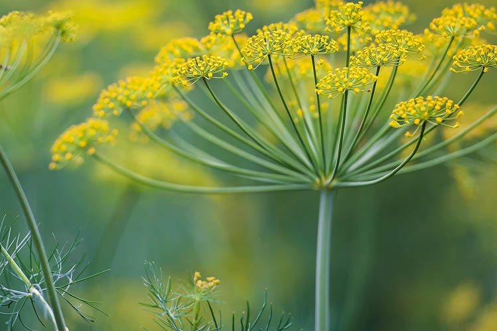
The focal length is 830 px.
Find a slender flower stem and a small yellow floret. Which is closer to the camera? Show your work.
Slender flower stem: pixel (198, 187), depth ≈ 23.5 cm
Small yellow floret: pixel (425, 112), depth ≈ 18.3 cm
Comparison: 18.3 < 23.5
Closer to the camera: small yellow floret
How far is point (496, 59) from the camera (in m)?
0.189
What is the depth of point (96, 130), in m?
0.218
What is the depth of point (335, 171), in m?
0.197
